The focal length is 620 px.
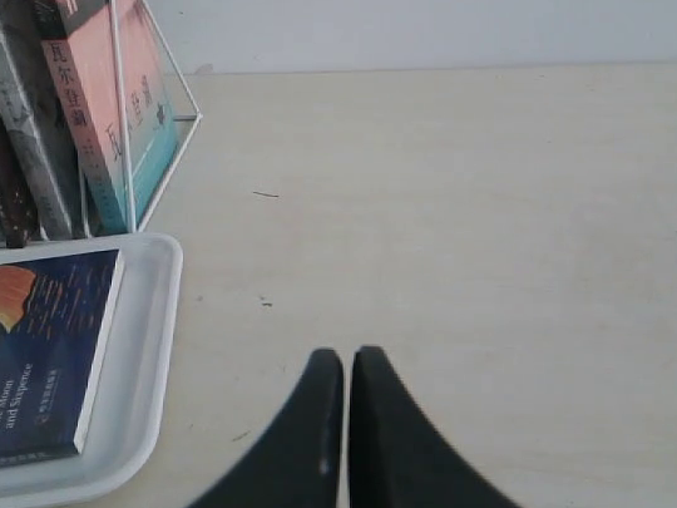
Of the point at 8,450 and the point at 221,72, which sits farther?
the point at 221,72

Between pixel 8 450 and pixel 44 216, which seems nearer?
pixel 8 450

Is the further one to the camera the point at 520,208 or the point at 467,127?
the point at 467,127

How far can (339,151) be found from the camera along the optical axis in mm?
526

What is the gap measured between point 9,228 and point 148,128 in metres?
0.123

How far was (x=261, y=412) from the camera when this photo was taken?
32.4 cm

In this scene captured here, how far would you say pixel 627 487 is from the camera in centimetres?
28.0

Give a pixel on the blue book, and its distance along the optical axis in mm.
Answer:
[23,355], 345 mm

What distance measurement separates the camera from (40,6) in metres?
0.340

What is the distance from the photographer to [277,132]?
55.9 cm

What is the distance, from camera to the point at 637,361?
0.333 metres

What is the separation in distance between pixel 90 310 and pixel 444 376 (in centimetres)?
20.7

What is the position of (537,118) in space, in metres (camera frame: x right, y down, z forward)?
(0.180, -0.122, 0.552)

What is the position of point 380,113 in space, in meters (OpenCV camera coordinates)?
(0.040, -0.132, 0.576)

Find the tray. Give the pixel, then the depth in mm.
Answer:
[141, 365], 354 mm

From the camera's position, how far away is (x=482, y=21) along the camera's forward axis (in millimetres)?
616

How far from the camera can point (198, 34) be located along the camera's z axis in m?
0.647

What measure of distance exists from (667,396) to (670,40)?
44.7cm

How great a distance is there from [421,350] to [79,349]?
0.618 feet
